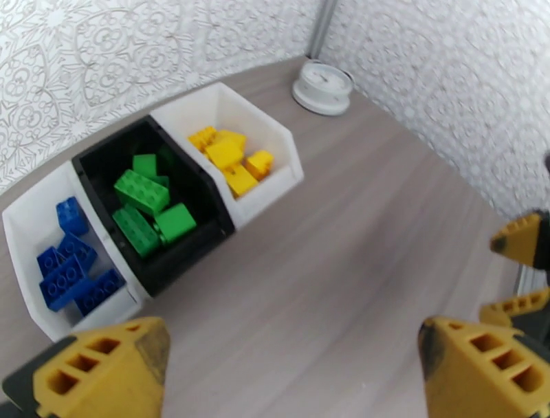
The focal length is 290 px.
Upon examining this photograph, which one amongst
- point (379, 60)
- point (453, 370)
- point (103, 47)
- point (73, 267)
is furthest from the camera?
point (379, 60)

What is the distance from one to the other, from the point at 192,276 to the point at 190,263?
29 millimetres

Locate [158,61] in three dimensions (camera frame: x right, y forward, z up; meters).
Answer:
(-0.229, 0.419, 0.242)

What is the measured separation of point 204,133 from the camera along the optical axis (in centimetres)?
40.9

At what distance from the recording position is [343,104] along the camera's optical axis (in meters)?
0.521

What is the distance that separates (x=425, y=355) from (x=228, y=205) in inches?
9.89

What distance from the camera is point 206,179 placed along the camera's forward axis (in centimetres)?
28.3

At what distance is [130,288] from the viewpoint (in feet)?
0.754

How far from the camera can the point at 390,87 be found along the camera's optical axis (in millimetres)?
620

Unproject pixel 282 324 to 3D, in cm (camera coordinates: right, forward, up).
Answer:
(-0.6, 29.0, -13.5)

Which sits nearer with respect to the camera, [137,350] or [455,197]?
[137,350]

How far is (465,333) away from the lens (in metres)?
0.069

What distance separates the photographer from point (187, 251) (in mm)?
275

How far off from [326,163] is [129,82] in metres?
0.367

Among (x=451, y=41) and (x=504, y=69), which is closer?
(x=504, y=69)

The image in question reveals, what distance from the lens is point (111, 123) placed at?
0.429m

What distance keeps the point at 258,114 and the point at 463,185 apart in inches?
16.97
